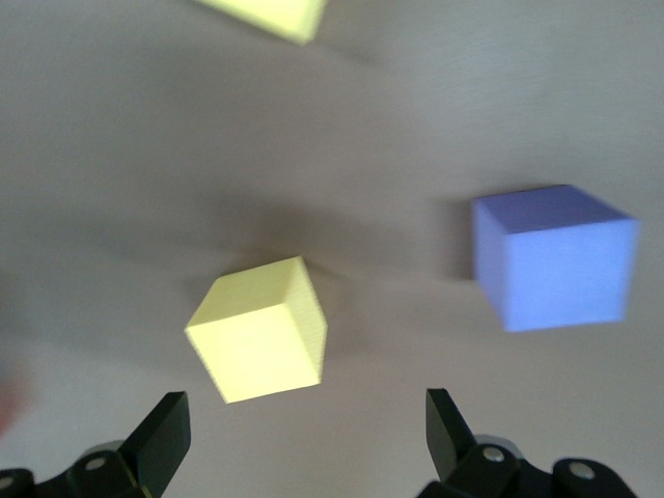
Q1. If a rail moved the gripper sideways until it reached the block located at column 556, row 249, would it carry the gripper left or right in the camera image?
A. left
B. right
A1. B

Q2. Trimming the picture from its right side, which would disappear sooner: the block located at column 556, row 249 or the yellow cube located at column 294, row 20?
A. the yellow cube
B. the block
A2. B

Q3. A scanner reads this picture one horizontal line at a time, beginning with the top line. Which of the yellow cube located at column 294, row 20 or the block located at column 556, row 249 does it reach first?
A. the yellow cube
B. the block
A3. A

